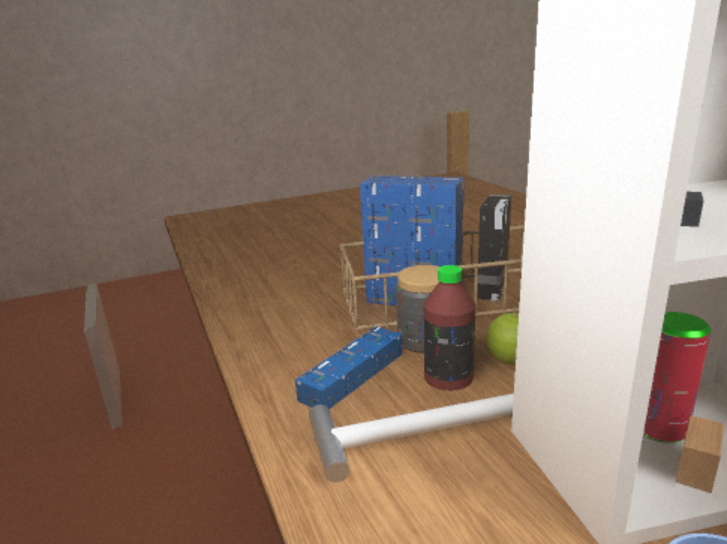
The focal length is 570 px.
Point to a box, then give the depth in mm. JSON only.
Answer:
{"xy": [348, 367], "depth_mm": 754}

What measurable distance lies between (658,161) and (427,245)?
0.57m

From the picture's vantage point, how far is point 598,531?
0.51 m

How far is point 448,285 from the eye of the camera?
72.1 cm

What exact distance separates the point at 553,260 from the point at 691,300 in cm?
24.2

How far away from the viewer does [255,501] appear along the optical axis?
1.84 metres

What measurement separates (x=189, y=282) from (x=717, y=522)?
37.77 inches

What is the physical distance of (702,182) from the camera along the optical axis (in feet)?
2.00

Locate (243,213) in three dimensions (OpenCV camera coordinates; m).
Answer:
(-0.348, -0.166, 1.645)

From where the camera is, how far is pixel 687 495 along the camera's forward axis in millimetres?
542

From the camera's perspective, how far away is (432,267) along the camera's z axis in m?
0.86

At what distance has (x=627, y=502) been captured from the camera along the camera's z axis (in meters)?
0.49

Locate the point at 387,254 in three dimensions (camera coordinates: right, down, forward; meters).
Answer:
(0.039, -0.029, 0.978)

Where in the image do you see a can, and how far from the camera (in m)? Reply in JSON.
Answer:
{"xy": [676, 376], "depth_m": 0.579}

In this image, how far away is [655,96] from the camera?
38.5 cm
